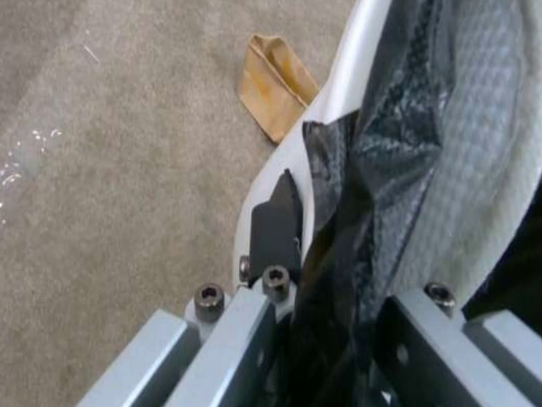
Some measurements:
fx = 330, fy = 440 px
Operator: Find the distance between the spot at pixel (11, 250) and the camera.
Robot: roughly 0.375 metres
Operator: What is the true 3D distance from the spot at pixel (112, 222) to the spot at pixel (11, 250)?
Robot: roughly 0.110 metres
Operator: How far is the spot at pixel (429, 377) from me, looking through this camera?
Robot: roughly 0.077 metres
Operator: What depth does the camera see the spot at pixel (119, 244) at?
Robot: roughly 0.428 metres
